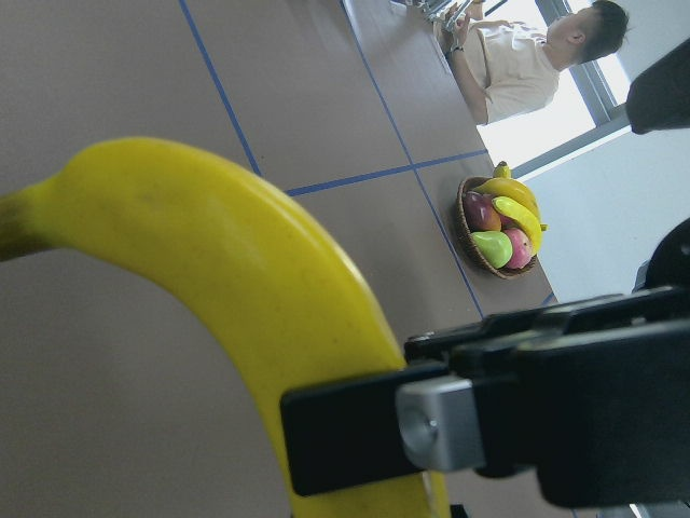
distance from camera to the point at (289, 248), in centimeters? About 13.0 centimeters.
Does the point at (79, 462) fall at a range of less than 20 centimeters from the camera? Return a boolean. false
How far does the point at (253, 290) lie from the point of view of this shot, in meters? Somewhere near 0.131 meters.
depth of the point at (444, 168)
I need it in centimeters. Roughly 104.6 centimeters.
